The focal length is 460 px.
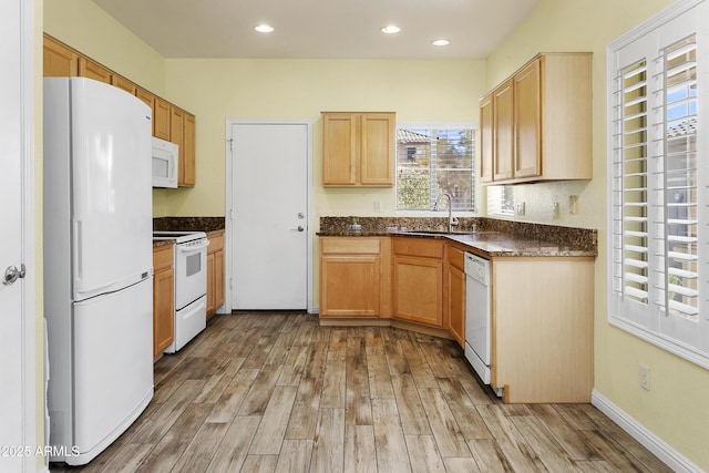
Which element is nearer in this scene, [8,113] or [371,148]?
[8,113]

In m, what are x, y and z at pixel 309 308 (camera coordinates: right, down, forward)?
(-0.49, 0.78, 4.98)

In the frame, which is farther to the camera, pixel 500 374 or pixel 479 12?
pixel 479 12

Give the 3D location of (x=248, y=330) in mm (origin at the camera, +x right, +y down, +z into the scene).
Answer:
(-989, 880, 4289)

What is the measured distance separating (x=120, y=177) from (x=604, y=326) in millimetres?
2715

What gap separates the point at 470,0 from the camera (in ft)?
11.5

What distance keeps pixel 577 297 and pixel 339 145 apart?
2.78 m

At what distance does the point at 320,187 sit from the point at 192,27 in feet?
6.34

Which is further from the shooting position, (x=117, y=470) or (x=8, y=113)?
(x=117, y=470)

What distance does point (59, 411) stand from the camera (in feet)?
6.70

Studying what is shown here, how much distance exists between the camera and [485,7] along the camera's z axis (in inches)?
143

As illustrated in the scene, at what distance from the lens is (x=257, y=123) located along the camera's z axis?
16.2ft

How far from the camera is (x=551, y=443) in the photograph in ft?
7.31

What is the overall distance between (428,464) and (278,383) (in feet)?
4.11

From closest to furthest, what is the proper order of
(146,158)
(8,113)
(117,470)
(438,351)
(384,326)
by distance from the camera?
(8,113)
(117,470)
(146,158)
(438,351)
(384,326)

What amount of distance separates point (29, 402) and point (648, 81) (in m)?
3.04

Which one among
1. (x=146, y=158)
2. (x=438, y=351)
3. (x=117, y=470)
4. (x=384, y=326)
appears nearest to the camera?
(x=117, y=470)

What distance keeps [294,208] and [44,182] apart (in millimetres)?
3044

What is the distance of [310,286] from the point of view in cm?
499

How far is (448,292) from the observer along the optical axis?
3936 millimetres

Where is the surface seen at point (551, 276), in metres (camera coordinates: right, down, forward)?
(1.17, 0.24, 2.72)

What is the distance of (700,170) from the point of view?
187cm

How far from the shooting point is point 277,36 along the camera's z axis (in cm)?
428
